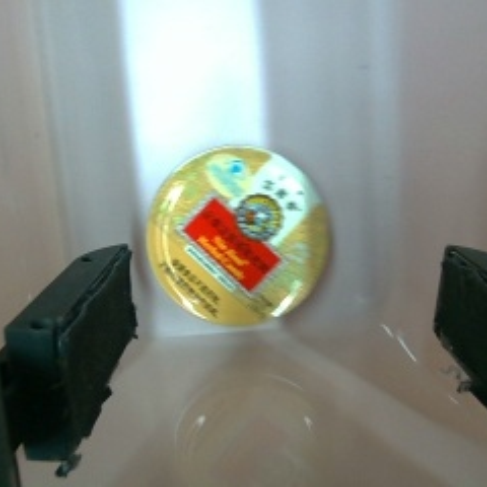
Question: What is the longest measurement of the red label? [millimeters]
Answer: 35 mm.

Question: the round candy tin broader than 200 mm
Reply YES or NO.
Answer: NO.

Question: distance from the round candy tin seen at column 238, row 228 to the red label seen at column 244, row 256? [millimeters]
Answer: 11 mm.

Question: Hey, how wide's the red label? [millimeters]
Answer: 14 mm.

